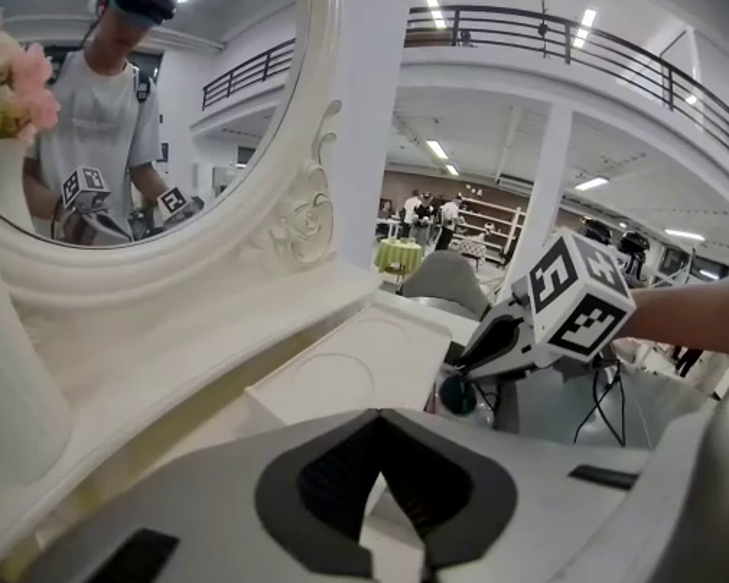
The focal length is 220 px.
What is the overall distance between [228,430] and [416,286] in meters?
1.04

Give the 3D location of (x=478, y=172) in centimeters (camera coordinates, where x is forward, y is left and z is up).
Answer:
(377.7, -226.7, 241.3)

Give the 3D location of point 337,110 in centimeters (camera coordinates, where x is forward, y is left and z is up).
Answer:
(32.1, 4.9, 32.0)

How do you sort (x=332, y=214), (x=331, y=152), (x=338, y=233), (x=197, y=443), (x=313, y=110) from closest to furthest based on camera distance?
(x=197, y=443) < (x=313, y=110) < (x=331, y=152) < (x=332, y=214) < (x=338, y=233)

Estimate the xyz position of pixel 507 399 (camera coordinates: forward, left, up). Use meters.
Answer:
(0.234, -0.187, -0.140)

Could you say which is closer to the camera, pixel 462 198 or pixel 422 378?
pixel 422 378

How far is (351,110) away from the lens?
0.38 metres

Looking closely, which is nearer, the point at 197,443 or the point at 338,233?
the point at 197,443

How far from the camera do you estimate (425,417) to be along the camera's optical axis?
0.09 m

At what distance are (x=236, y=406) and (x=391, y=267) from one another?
283.6 centimetres

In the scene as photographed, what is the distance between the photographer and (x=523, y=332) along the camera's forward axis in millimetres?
199

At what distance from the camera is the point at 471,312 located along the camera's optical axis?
1069 mm

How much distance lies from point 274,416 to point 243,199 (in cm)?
26.1

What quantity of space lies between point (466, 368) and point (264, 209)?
0.35 metres

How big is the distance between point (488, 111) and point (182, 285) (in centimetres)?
329.5

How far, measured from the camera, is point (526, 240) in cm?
180.5

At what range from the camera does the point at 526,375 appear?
190 millimetres

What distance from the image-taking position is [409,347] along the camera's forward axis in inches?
10.74

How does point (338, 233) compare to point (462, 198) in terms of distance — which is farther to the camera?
point (462, 198)

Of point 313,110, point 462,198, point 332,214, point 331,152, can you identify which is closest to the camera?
point 313,110

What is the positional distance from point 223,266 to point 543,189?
245.2 cm

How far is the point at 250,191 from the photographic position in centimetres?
26.4

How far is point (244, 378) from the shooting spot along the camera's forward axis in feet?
0.89
